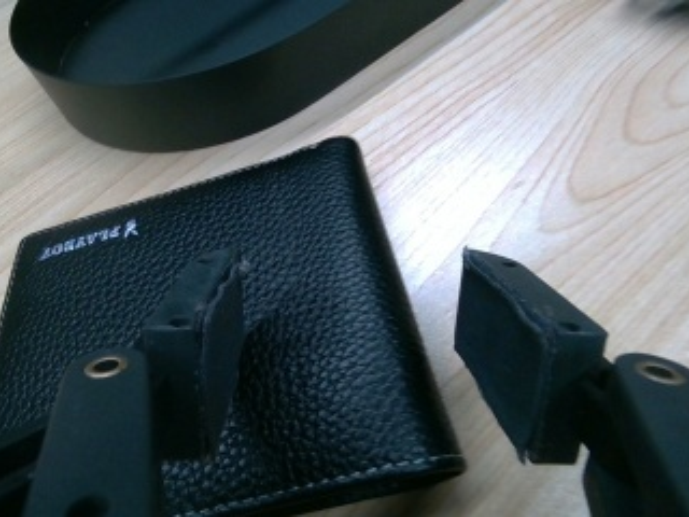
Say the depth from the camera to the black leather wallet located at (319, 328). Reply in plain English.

About 10.9cm.

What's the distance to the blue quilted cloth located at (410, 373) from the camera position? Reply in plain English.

I'd need a view that shows the blue quilted cloth, and this one doesn't.

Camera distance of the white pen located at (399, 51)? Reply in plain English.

I can't answer that: there isn't a white pen in the photo.

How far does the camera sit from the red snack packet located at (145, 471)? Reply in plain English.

I'd need a view that shows the red snack packet, and this one doesn't.

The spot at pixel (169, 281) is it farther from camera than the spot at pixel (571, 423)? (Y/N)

Y

